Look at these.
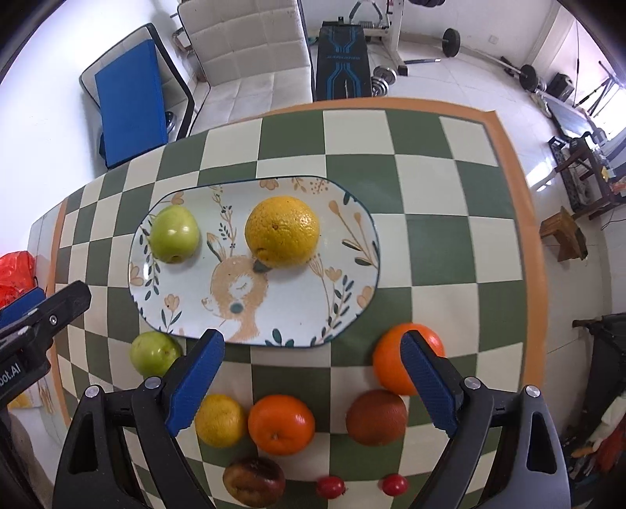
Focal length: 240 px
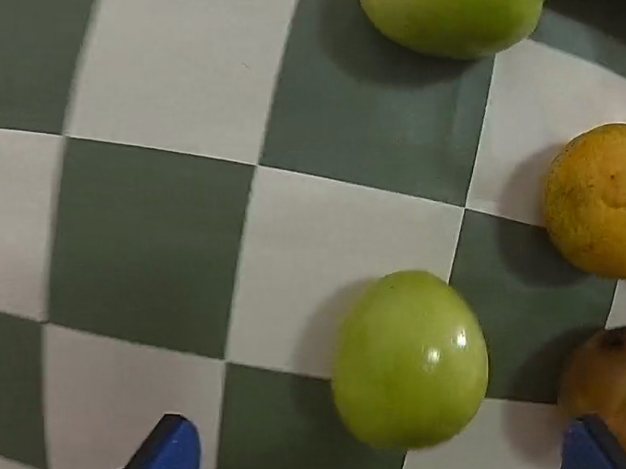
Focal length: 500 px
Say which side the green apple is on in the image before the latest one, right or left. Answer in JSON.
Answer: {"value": "left"}
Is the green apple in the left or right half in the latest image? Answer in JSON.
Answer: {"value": "right"}
